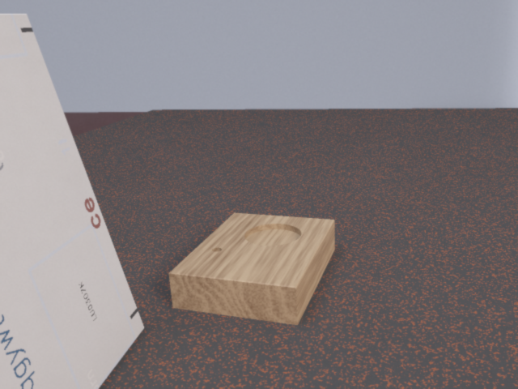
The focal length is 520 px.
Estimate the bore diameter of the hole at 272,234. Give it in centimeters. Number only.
3.4
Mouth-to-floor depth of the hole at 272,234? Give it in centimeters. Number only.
0.4
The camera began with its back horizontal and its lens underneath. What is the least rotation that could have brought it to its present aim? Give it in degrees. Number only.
72
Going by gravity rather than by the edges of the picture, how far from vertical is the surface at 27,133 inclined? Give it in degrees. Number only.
13
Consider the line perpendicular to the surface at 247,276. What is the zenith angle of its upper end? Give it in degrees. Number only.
1
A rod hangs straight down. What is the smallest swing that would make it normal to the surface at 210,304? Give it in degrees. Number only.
90
